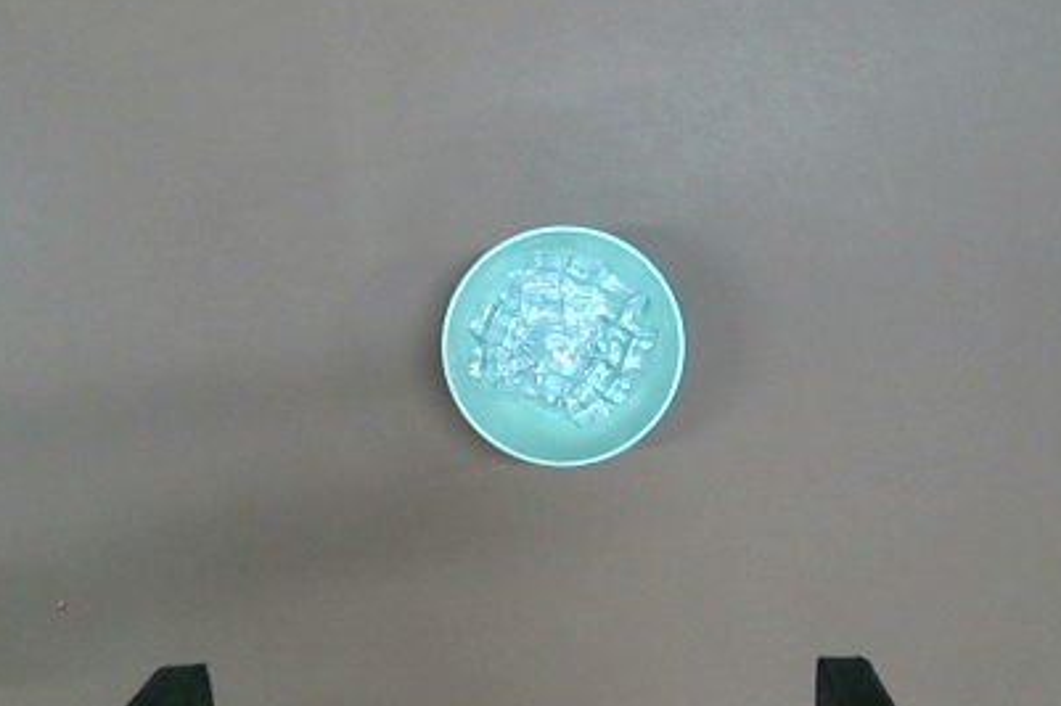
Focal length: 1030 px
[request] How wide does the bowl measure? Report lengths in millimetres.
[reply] 138mm
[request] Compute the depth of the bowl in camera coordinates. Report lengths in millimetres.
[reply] 590mm
